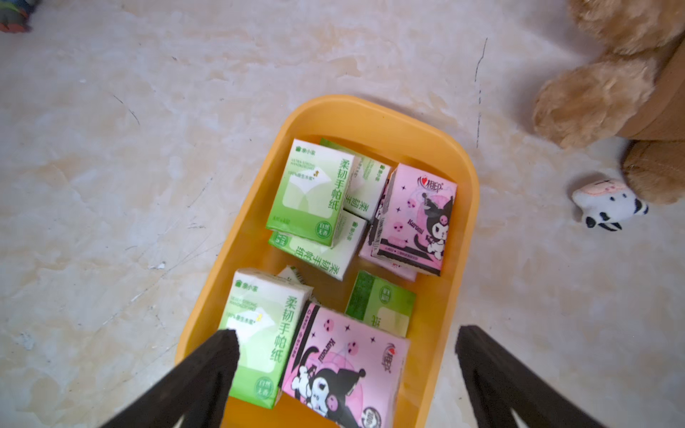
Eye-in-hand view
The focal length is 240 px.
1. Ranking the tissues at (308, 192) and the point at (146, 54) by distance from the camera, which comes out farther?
The point at (146, 54).
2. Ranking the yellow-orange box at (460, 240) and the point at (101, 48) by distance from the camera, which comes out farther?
The point at (101, 48).
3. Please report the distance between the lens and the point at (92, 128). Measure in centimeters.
26.0 centimeters.
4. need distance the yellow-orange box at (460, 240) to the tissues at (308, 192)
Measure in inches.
4.9 inches.
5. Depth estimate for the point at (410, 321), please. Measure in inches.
8.1 inches.
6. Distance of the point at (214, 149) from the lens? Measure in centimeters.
26.1 centimeters.
